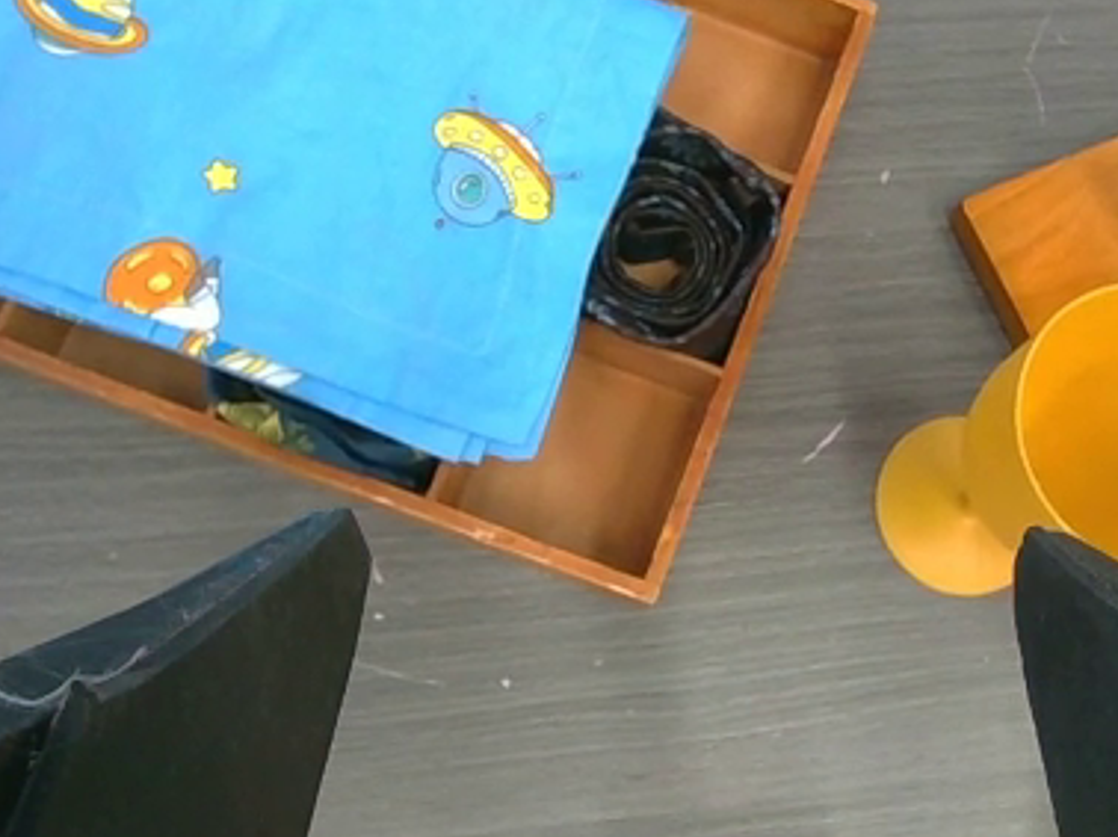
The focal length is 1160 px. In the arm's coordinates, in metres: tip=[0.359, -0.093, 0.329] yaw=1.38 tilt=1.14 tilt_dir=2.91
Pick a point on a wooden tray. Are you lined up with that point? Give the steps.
Wooden tray: pixel (595, 510)
Going straight down, the gripper lands at: (627, 662)
Error right in the image ≈ -0.014 m
Error up in the image ≈ 0.060 m
Image right, in the arm's axes = (cos(yaw), sin(yaw)) = (cos(1.38), sin(1.38)) = (0.190, 0.982)
Image up, in the arm's axes = (-sin(yaw), cos(yaw)) = (-0.982, 0.190)
Move = error right · image right + error up · image up = -0.014 · (0.190, 0.982) + 0.060 · (-0.982, 0.190) = (-0.062, -0.002) m
Goal = tip + move = (0.359, -0.093) + (-0.062, -0.002) = (0.297, -0.095) m
Distance to move = √((-0.062)² + (-0.002)²) = 0.062 m
Lined up (within 0.02 m)? 0.062 ≥ 0.02, so no
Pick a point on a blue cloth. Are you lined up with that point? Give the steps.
Blue cloth: pixel (261, 125)
Going straight down, the gripper lands at: (627, 662)
Error right in the image ≈ -0.137 m
Error up in the image ≈ 0.182 m
Image right, in the arm's axes = (cos(yaw), sin(yaw)) = (cos(1.38), sin(1.38)) = (0.190, 0.982)
Image up, in the arm's axes = (-sin(yaw), cos(yaw)) = (-0.982, 0.190)
Move = error right · image right + error up · image up = -0.137 · (0.190, 0.982) + 0.182 · (-0.982, 0.190) = (-0.205, -0.100) m
Goal = tip + move = (0.359, -0.093) + (-0.205, -0.100) = (0.154, -0.193) m
Distance to move = √((-0.205)² + (-0.100)²) = 0.228 m
Lined up (within 0.02 m)? 0.228 ≥ 0.02, so no
